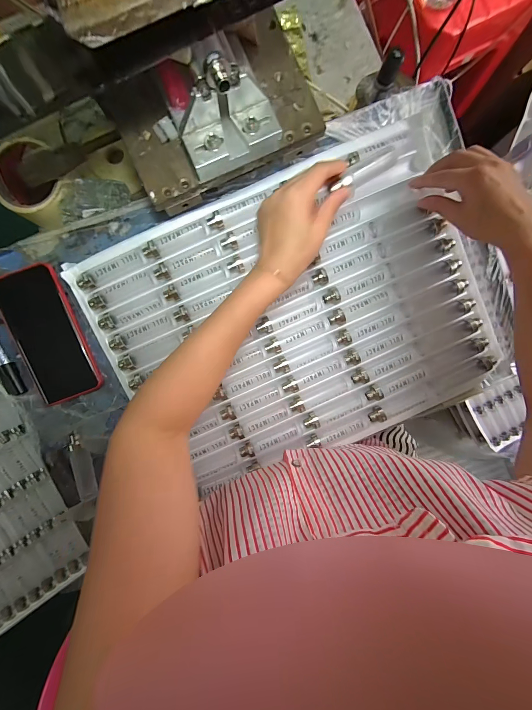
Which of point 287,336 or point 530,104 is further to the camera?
point 530,104

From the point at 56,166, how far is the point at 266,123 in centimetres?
24.8

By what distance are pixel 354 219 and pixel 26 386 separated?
0.458 m

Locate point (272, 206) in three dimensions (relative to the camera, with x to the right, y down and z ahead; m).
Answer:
(0.006, -0.135, 0.246)

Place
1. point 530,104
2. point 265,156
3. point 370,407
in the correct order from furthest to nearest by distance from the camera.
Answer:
point 530,104
point 370,407
point 265,156

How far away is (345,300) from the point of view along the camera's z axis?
1.093ft

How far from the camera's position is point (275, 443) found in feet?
1.128

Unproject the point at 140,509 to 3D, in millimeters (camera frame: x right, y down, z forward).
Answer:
(-94, 116, 204)

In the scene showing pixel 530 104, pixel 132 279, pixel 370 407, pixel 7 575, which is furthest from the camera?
pixel 530 104

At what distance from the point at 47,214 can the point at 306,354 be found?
14.79 inches

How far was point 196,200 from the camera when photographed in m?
0.304

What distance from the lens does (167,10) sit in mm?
175

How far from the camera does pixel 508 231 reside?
261 mm

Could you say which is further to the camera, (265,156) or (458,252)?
(458,252)

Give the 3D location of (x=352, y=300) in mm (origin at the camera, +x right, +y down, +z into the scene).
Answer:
(106, -67, 333)

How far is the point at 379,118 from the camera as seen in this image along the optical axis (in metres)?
0.332

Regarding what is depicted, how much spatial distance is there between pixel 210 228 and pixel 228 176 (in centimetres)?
6.1

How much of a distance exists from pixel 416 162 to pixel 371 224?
96 mm

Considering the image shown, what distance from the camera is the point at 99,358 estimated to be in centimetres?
34.1

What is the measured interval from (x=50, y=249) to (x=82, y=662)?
38.6 centimetres

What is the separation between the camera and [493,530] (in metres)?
0.169

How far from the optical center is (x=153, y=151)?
0.280 metres
